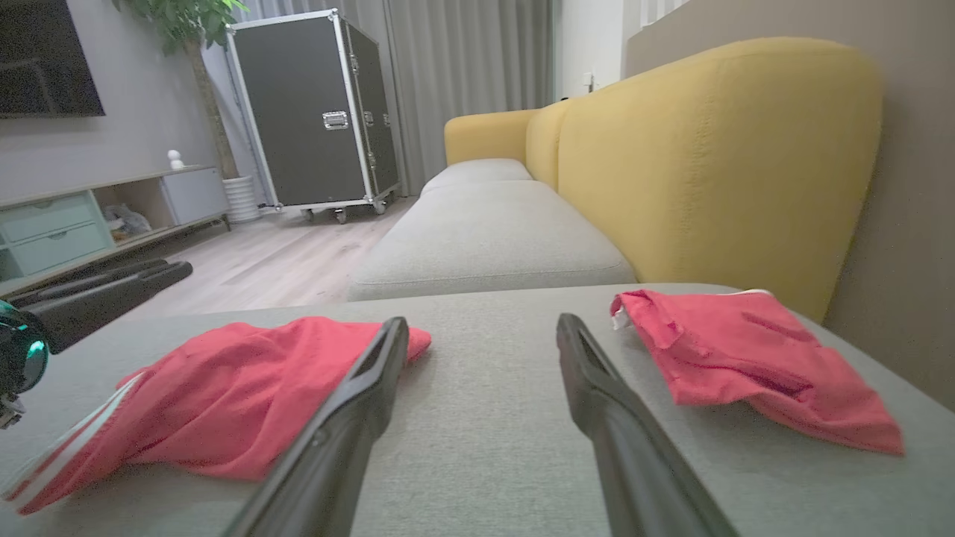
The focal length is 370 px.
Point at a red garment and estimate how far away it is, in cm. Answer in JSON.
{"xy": [210, 411], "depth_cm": 23.5}
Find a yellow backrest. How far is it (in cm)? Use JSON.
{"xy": [718, 151], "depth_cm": 53.8}
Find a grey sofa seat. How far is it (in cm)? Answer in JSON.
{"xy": [489, 236], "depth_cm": 77.8}
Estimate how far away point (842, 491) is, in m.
0.206
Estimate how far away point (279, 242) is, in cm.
240.3
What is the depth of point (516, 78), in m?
3.282
